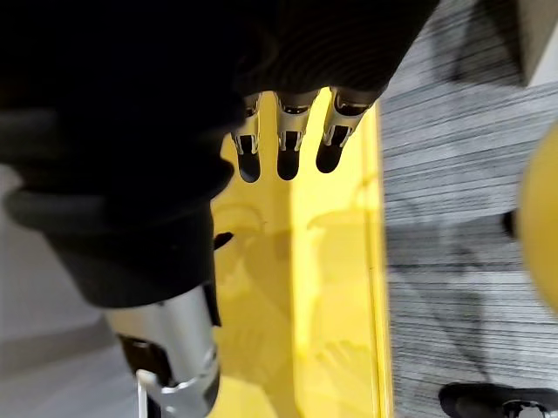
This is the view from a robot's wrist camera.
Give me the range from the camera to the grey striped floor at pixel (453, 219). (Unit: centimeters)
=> Approx. 52.2cm
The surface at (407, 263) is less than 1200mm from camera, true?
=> Yes
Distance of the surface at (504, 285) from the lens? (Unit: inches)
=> Approx. 18.9in
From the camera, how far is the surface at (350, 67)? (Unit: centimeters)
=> Approx. 6.5cm
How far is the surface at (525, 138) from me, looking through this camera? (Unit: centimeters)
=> Approx. 45.5cm
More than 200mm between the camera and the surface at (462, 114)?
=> Yes
